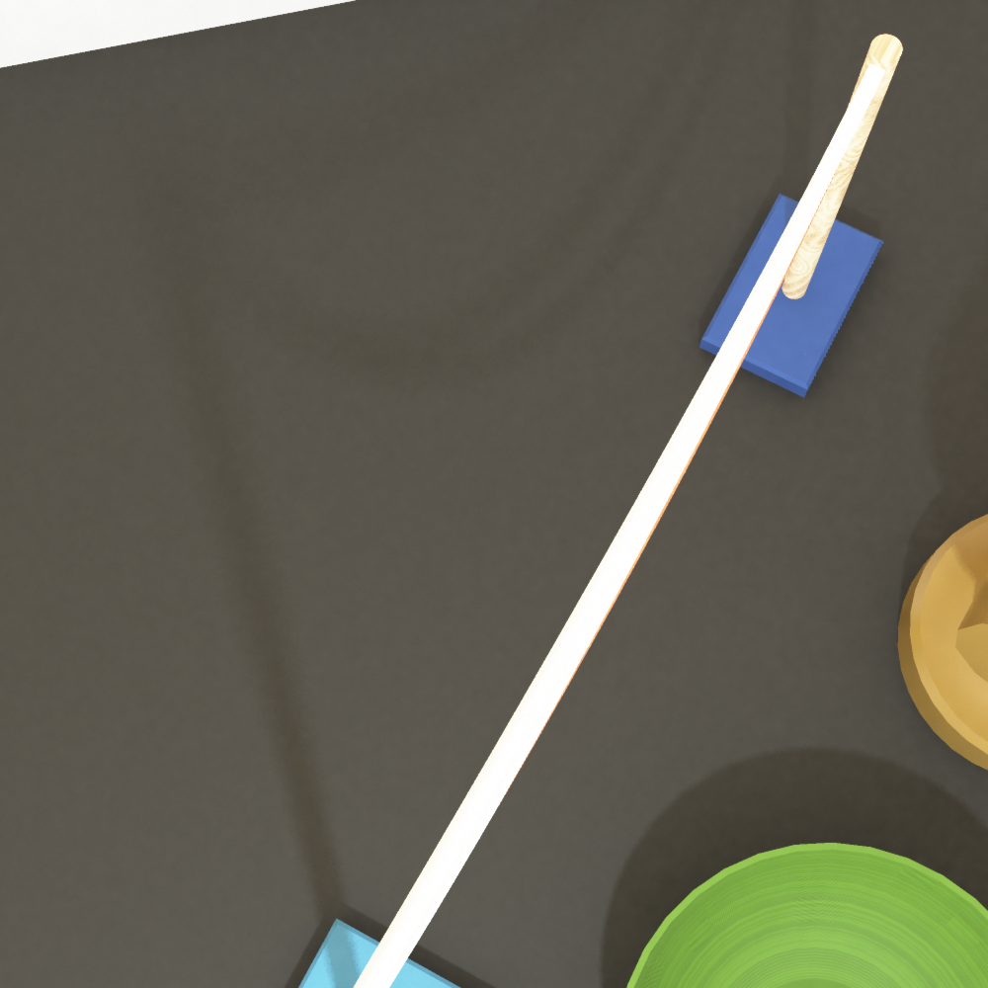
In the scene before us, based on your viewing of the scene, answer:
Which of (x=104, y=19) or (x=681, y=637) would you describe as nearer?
(x=681, y=637)

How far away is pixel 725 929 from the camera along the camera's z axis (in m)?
0.786

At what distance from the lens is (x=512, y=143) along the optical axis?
938 millimetres

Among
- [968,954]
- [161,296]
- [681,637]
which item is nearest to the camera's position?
[968,954]

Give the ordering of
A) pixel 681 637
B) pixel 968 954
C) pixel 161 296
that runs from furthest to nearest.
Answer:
pixel 161 296 > pixel 681 637 > pixel 968 954

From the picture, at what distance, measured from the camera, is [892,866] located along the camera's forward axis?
2.515ft

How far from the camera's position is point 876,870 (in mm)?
773

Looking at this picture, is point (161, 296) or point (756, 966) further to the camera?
point (161, 296)

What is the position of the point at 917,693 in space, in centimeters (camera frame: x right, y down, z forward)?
(20.7, 9.7, 82.6)

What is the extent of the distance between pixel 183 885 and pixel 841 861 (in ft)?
1.027

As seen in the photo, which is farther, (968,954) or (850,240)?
(850,240)

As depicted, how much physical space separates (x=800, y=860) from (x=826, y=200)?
1.002ft

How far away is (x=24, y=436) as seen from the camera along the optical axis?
2.910ft

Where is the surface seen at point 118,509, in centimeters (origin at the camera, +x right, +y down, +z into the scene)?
(-19.5, 0.8, 87.4)

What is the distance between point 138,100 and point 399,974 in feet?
1.635

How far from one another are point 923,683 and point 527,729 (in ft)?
1.043

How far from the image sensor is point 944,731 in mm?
820

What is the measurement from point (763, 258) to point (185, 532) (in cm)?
33.7

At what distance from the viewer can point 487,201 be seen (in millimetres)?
927

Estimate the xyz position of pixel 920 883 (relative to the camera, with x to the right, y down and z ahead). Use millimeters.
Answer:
(194, 178, 768)

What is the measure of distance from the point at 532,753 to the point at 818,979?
0.172 metres

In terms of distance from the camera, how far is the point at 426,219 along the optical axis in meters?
0.924

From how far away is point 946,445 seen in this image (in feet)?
2.893
